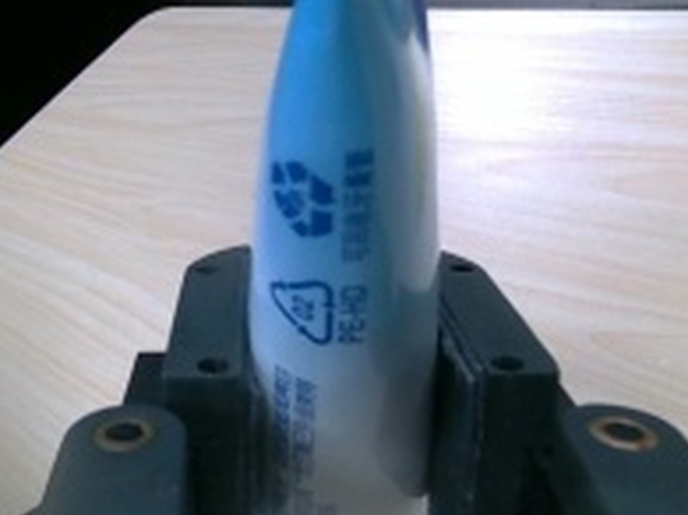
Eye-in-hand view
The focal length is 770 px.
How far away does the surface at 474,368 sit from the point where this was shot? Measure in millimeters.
The depth is 79 mm.
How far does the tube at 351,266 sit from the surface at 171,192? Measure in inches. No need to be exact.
I'd say 13 in.
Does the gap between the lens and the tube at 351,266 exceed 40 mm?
yes
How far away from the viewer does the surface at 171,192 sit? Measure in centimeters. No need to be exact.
40 cm, roughly.
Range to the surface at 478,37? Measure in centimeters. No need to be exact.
Close to 40 cm.
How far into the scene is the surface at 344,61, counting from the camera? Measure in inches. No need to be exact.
That's 3 in.
